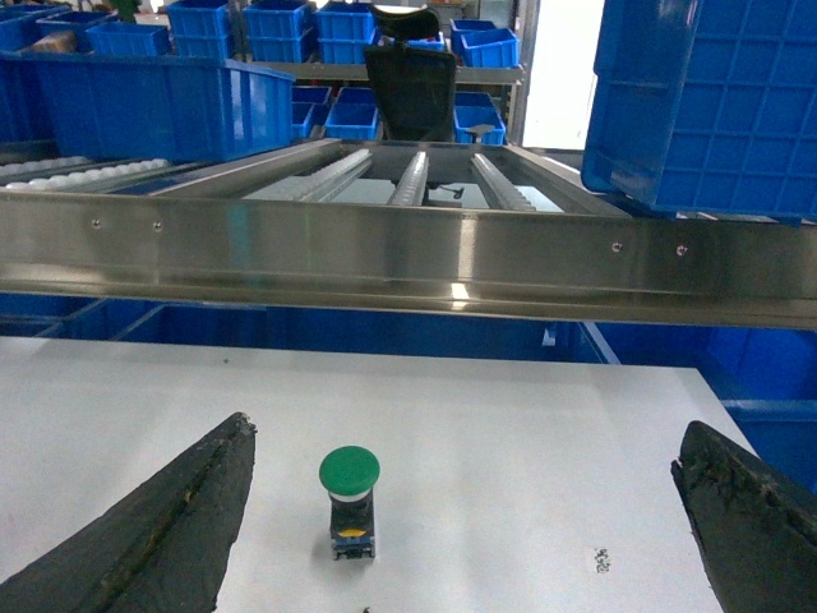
the green button - width: 3.7 centimeters
Distance (the blue bin at 199,109, the green button at 350,469): 80.0 centimeters
